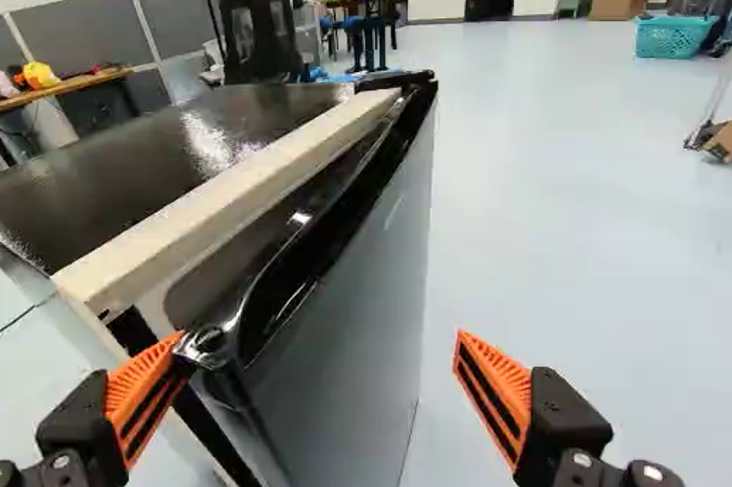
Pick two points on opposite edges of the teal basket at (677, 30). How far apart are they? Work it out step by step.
Real span ≈ 35.1 cm
Edge pixels: (677, 14), (677, 58)
Span in pixels = 58 - 14 = 44 px
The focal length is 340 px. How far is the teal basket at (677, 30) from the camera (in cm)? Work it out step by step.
Depth = focal length * real span / span in pixels = 340 * 35.1 / 44 = 271.2 cm
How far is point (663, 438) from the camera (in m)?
0.757
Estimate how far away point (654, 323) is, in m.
1.000
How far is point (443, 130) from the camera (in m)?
2.360
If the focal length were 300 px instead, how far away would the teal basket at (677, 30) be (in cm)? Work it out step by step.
Depth = focal length * real span / span in pixels = 300 * 35.1 / 44 = 239.3 cm
